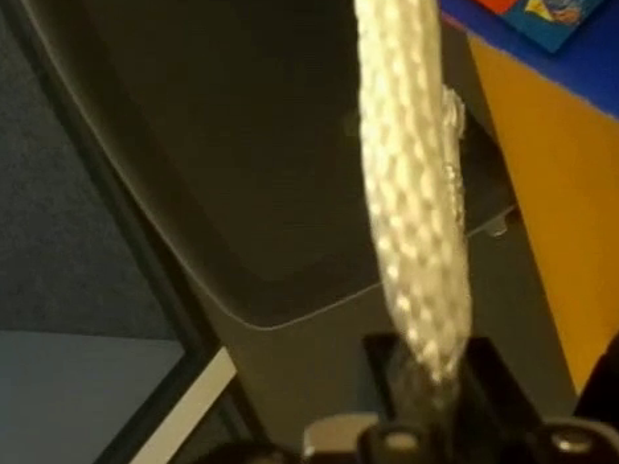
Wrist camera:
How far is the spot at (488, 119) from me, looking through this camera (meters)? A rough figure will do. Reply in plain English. 0.7 m from the camera.
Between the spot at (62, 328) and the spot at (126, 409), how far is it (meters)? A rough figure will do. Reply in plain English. ~0.5 m
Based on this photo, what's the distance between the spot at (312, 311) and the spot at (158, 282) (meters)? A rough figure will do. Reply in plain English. Around 2.1 m.
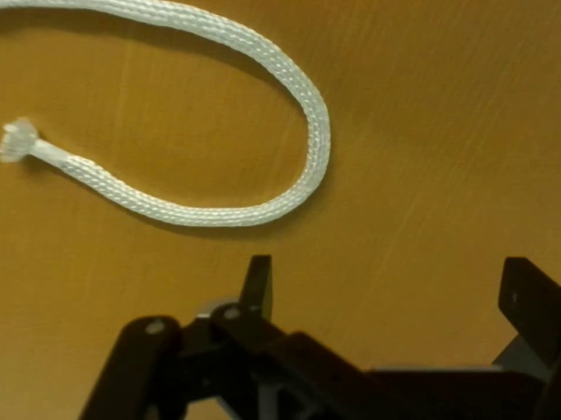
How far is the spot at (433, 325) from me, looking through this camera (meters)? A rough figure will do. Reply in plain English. 0.4 m from the camera.
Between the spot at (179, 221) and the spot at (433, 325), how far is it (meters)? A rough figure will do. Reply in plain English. ~0.2 m
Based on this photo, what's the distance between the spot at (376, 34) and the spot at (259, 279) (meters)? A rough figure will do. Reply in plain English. Around 0.2 m.
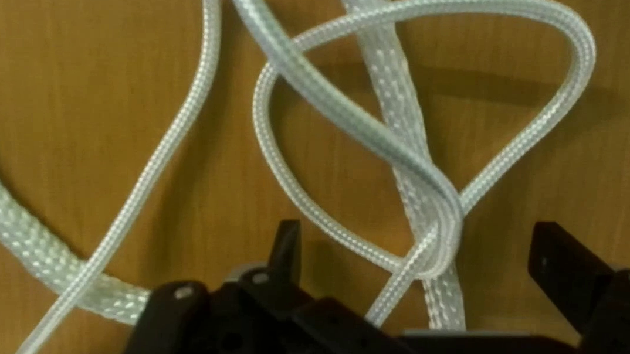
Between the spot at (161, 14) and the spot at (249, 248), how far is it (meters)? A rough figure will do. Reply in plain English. ~0.1 m
